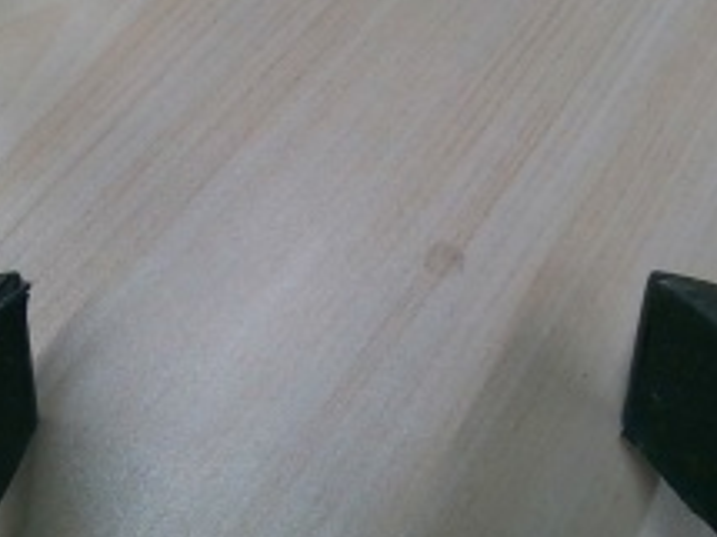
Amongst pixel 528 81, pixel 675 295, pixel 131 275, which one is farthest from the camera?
pixel 528 81

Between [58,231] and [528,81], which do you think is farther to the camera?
[528,81]

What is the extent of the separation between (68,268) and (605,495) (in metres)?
0.085

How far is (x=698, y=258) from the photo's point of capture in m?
0.125

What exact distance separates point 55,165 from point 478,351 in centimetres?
7.6

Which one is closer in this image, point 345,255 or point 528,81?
point 345,255

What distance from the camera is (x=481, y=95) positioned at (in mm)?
136

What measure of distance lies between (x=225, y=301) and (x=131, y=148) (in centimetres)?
3.4

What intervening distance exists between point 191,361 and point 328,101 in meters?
0.055

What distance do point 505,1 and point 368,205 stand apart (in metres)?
0.057

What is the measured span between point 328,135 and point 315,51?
0.065 feet

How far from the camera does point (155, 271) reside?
112 millimetres

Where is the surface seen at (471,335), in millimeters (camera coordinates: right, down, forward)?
(17, 10, 113)

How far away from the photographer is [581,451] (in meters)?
0.107

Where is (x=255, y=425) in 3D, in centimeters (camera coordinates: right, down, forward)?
(-1.5, 2.2, 10.2)

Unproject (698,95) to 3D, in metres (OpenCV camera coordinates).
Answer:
(0.062, -0.032, 0.142)

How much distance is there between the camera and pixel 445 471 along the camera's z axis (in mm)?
103

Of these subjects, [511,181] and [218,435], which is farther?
[511,181]

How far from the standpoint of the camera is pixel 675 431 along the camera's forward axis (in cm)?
8.7

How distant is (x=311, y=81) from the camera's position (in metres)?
0.133

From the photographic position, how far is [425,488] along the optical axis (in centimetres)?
10.1

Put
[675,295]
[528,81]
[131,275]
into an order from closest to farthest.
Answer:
1. [675,295]
2. [131,275]
3. [528,81]

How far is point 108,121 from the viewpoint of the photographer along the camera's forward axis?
0.124 m
